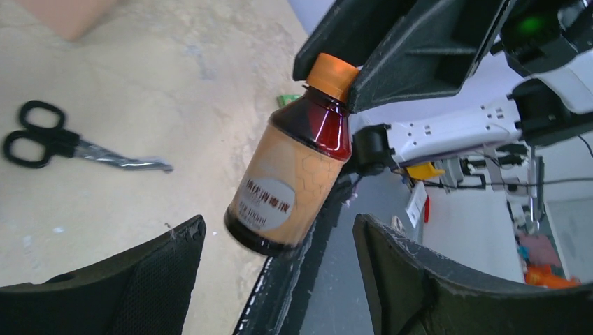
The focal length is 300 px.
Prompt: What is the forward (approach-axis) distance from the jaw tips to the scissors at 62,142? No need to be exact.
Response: 0.12m.

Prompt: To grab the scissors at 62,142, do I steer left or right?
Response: Left.

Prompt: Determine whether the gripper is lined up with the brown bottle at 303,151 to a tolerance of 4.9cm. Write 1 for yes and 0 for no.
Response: 1

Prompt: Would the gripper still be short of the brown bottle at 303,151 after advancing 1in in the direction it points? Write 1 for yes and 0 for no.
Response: 0

